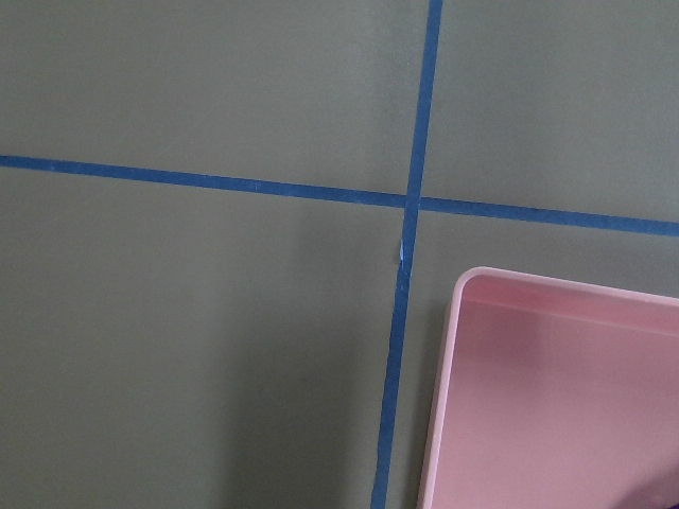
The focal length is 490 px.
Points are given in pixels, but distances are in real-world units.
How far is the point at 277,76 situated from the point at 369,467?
0.30 meters

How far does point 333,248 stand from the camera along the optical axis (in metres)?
0.37

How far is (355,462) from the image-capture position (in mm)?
344

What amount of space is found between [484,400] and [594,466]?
0.270 feet

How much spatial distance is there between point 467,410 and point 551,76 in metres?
0.25

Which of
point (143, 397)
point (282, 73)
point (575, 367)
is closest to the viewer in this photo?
point (575, 367)

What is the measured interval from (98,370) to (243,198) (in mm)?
170

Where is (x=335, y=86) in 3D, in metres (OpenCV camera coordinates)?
(-0.004, -0.130, 0.383)

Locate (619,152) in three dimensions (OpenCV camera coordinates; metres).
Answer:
(0.202, -0.073, 0.356)

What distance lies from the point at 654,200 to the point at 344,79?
0.24 metres

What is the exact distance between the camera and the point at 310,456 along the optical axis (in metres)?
0.35

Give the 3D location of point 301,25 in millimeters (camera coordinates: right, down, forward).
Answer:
(-31, -182, 392)

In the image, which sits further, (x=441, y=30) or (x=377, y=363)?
(x=441, y=30)

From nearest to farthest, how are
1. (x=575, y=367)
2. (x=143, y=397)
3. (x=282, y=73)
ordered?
1. (x=575, y=367)
2. (x=143, y=397)
3. (x=282, y=73)

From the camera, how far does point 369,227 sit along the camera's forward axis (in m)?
0.36

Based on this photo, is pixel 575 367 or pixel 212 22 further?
pixel 212 22

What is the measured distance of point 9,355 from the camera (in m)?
0.38

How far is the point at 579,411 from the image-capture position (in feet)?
1.09

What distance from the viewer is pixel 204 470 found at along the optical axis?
0.35 m

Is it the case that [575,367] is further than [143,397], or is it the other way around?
[143,397]

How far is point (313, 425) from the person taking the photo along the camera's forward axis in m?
0.35

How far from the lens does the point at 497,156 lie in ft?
1.19

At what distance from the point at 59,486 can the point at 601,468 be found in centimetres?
38.3
